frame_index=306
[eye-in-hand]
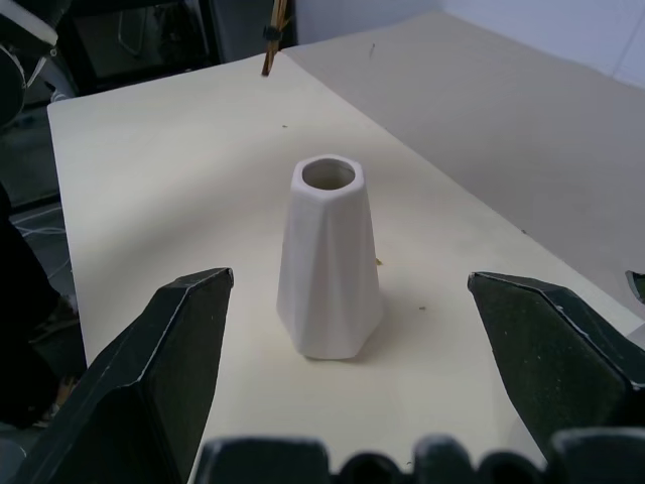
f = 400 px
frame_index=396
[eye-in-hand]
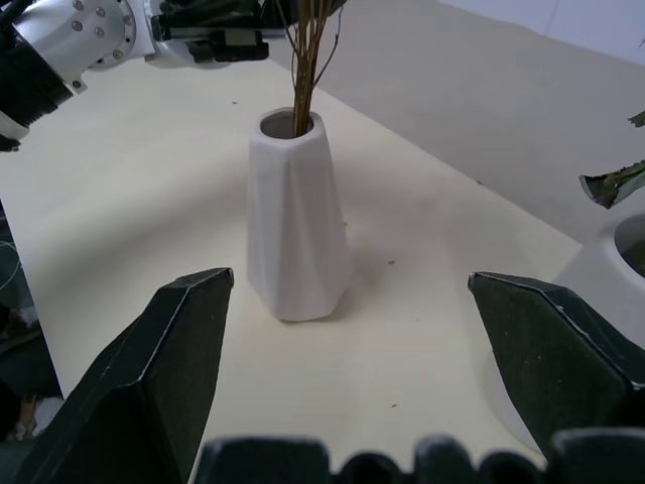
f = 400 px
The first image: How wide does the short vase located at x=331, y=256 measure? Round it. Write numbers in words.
six centimetres
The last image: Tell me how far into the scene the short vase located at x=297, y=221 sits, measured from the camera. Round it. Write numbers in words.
twenty-four centimetres
